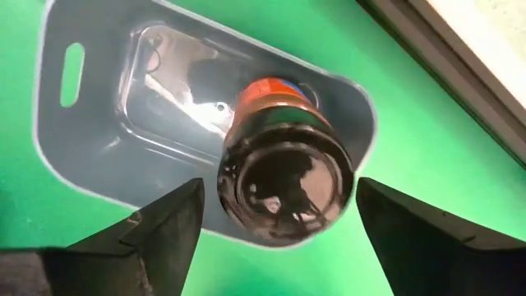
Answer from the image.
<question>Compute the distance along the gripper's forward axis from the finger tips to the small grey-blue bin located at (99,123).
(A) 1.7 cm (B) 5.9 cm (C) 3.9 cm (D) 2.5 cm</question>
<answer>(B)</answer>
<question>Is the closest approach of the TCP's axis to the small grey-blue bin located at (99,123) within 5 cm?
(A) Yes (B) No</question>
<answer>(B)</answer>
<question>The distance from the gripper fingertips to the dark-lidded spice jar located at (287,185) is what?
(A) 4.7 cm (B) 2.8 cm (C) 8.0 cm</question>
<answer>(B)</answer>
